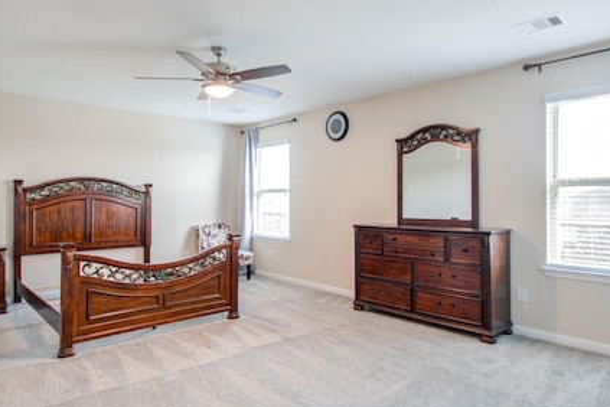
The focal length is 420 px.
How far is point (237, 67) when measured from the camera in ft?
13.1

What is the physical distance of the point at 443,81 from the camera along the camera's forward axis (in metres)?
4.53

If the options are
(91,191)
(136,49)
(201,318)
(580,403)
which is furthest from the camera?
(91,191)

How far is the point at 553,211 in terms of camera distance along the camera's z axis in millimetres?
3836

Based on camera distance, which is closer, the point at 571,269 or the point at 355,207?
the point at 571,269

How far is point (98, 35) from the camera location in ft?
10.4

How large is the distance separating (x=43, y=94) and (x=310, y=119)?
11.3 ft

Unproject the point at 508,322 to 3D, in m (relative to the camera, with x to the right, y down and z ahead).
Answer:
(1.88, 1.10, 4.01)

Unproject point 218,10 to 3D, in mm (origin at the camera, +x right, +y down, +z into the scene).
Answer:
(-588, -1305, 2793)

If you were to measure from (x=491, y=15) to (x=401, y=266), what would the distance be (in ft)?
8.03

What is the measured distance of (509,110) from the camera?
406 cm

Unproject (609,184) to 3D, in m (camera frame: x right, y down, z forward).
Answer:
(2.48, -0.16, 3.52)

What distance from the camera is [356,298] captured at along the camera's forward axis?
4.81m

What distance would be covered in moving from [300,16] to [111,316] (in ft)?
9.38

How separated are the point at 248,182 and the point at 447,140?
3363mm

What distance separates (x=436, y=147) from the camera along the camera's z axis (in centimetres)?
462

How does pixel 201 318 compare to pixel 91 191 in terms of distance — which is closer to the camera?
pixel 201 318

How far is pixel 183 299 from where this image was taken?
4026 mm

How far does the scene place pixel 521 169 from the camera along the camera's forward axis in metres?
4.00

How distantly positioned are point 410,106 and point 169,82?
272cm

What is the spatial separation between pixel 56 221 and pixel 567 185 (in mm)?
5608

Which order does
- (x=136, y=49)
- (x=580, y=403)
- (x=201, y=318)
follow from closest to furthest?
(x=580, y=403) → (x=136, y=49) → (x=201, y=318)
